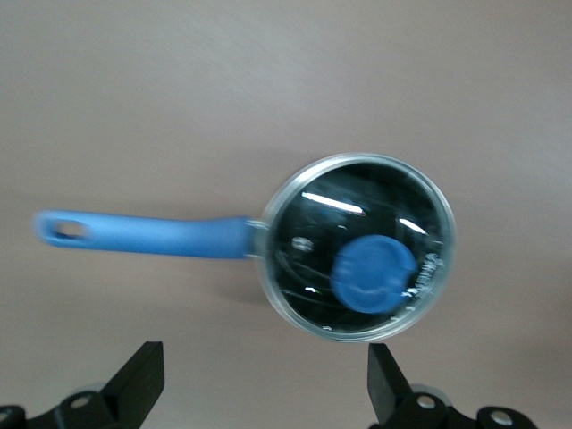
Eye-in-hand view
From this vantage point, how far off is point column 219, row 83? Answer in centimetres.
34.1 centimetres
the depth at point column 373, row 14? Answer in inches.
13.3 inches
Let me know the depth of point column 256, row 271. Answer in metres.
0.387 metres
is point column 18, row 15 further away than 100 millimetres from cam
yes
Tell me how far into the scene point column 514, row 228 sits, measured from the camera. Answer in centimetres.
39.9 centimetres
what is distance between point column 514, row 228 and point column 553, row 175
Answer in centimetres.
7.1 centimetres
